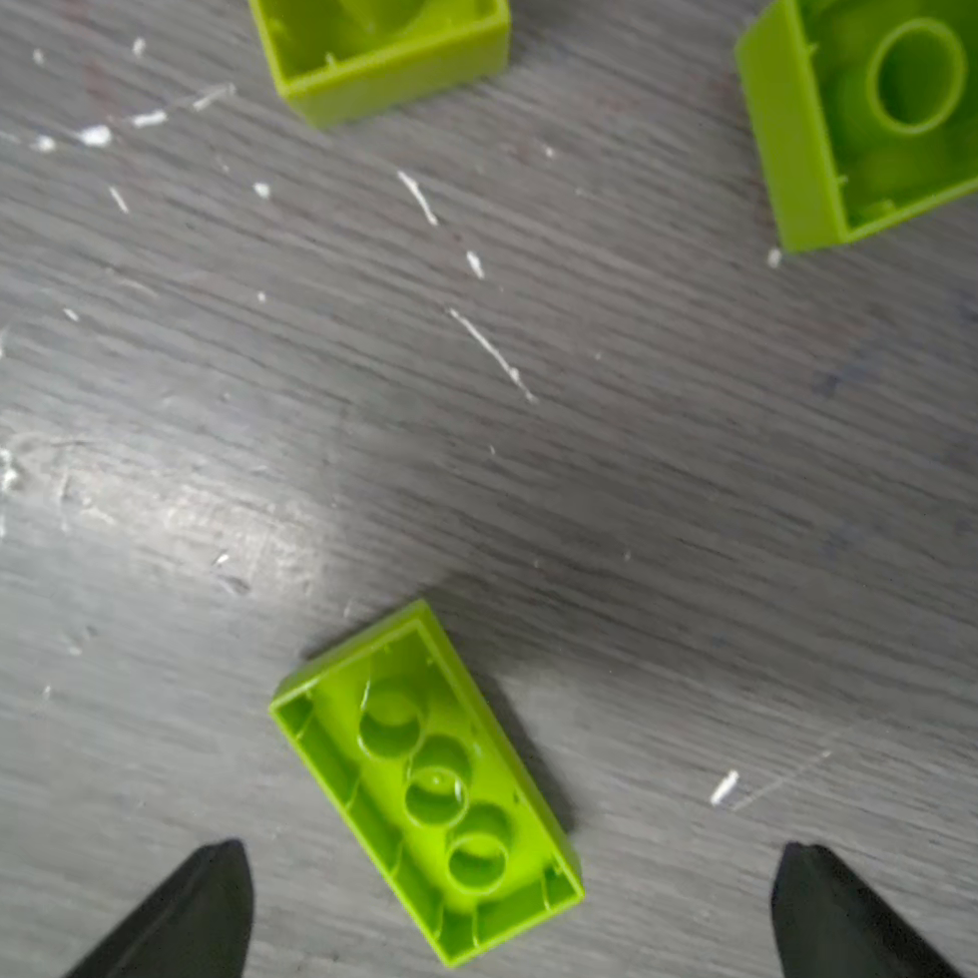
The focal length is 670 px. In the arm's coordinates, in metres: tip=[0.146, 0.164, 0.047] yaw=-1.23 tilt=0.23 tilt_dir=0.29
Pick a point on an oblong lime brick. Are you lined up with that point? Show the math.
Oblong lime brick: at (427, 789)
Spot straight below the gripper: (529, 712)
Gap right in the image ≈ -0.019 m
Gap up in the image ≈ -0.010 m
Image right, in the arm's axes = (cos(yaw), sin(yaw)) = (cos(-1.23), sin(-1.23)) = (0.334, -0.942)
Image up, in the arm's axes = (-sin(yaw), cos(yaw)) = (0.942, 0.334)
Move = gap right * image right + gap up * image up = -0.019 * (0.334, -0.942) + (-0.010) * (0.942, 0.334) = (-0.016, 0.015) m
Goal = tip + move = (0.146, 0.164) + (-0.016, 0.015) = (0.130, 0.179) m
Length of the move = sqrt((-0.016)^2 + 0.015^2) = 0.022 m
Lined up (within 0.02 m)? 0.022 >= 0.02, so no
